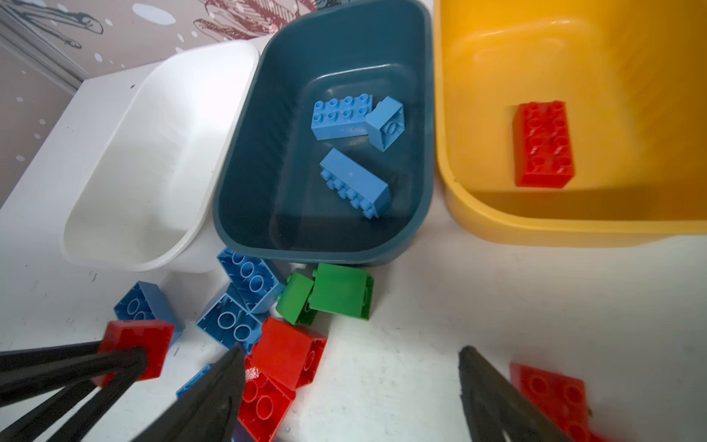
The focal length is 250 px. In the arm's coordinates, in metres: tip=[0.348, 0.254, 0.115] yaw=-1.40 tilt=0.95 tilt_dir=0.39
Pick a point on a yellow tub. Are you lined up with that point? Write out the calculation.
Yellow tub: at (536, 229)
Spot straight below the gripper: (389, 352)
Error right in the image ≈ 0.089 m
Error up in the image ≈ 0.054 m
Image right, in the arm's axes = (cos(yaw), sin(yaw)) = (cos(-1.40), sin(-1.40)) = (0.170, -0.985)
Image up, in the arm's axes = (-sin(yaw), cos(yaw)) = (0.985, 0.170)
Move = error right × image right + error up × image up = 0.089 × (0.170, -0.985) + 0.054 × (0.985, 0.170) = (0.068, -0.078) m
Target = tip + move = (0.348, 0.254) + (0.068, -0.078) = (0.416, 0.176) m
Length of the move = √(0.068² + (-0.078)²) = 0.103 m
Lined up (within 0.02 m)? 0.103 ≥ 0.02, so no
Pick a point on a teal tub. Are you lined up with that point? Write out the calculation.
Teal tub: at (325, 258)
Spot straight below the gripper: (389, 352)
Error right in the image ≈ -0.025 m
Error up in the image ≈ 0.049 m
Image right, in the arm's axes = (cos(yaw), sin(yaw)) = (cos(-1.40), sin(-1.40)) = (0.170, -0.985)
Image up, in the arm's axes = (-sin(yaw), cos(yaw)) = (0.985, 0.170)
Move = error right × image right + error up × image up = -0.025 × (0.170, -0.985) + 0.049 × (0.985, 0.170) = (0.044, 0.033) m
Target = tip + move = (0.348, 0.254) + (0.044, 0.033) = (0.392, 0.287) m
Length of the move = √(0.044² + 0.033²) = 0.055 m
Lined up (within 0.02 m)? 0.055 ≥ 0.02, so no
